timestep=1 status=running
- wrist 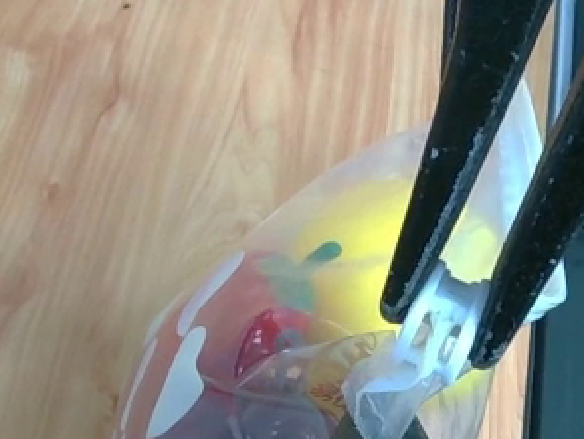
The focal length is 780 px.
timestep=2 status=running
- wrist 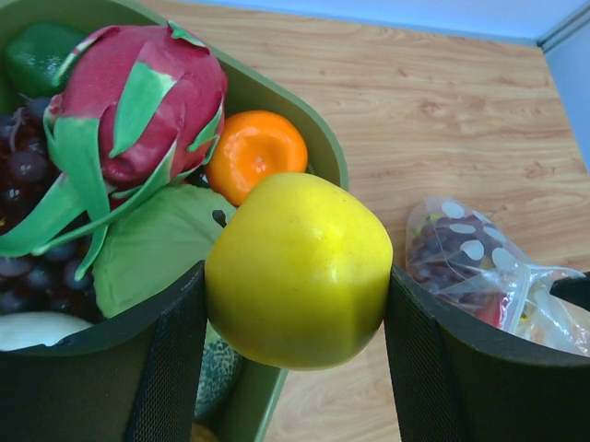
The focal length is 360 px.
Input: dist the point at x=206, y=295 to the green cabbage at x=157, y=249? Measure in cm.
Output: about 7.6 cm
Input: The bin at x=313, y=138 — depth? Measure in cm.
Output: about 30.5 cm
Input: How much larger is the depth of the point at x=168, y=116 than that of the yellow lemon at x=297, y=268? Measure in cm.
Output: about 8.9 cm
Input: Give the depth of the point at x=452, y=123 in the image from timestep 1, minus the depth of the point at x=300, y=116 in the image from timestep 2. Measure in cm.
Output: -21.2 cm
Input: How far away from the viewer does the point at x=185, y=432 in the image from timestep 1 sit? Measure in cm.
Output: about 16.4 cm
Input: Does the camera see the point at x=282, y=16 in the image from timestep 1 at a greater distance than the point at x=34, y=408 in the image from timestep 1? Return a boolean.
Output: true
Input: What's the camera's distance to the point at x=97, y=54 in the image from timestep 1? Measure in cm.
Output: about 41.8 cm
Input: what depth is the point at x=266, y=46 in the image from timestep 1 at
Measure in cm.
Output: about 44.9 cm
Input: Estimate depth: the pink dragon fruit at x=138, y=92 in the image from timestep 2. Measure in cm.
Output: about 19.0 cm
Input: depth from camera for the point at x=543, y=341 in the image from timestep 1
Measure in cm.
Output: about 42.0 cm
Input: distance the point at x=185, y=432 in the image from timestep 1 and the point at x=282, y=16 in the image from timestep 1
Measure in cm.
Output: about 33.7 cm
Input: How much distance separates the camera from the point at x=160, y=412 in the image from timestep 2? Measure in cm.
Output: about 8.3 cm
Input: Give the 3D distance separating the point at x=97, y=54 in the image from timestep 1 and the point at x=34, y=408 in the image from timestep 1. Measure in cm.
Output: about 18.2 cm
